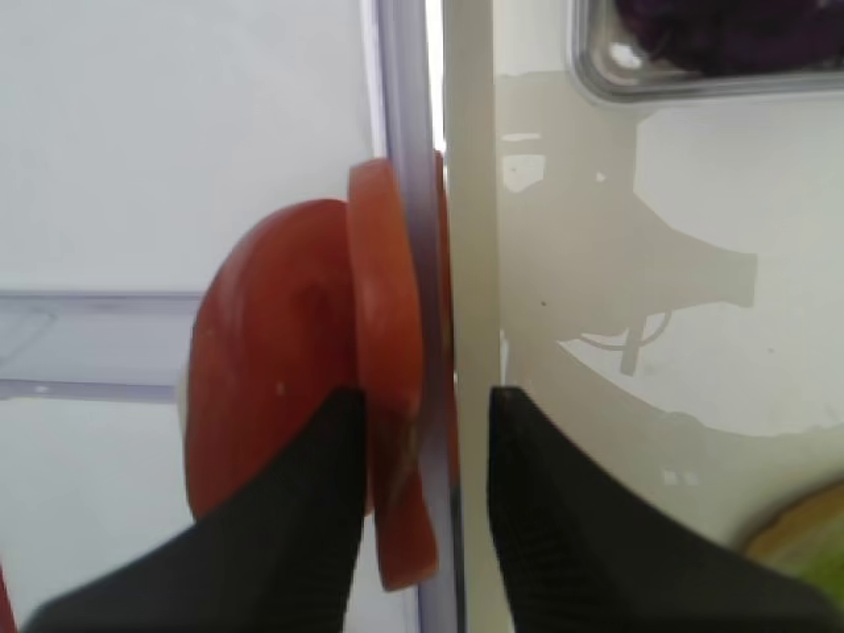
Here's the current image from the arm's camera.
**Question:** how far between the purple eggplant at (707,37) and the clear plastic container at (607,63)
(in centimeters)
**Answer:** roughly 3.3 centimeters

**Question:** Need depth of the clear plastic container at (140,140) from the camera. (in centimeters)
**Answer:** roughly 18.2 centimeters

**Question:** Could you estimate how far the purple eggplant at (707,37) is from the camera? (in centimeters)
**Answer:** roughly 11.6 centimeters

